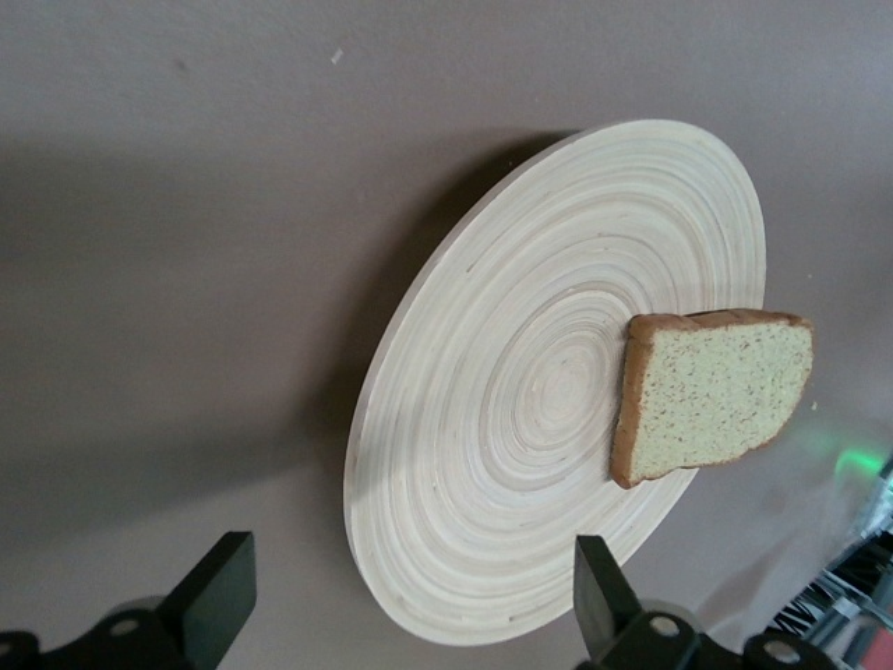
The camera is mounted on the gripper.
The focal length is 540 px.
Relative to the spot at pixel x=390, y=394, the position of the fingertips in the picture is lower.
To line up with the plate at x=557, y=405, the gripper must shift right.
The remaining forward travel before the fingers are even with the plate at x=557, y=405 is 152 millimeters.
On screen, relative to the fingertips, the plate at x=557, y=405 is higher.
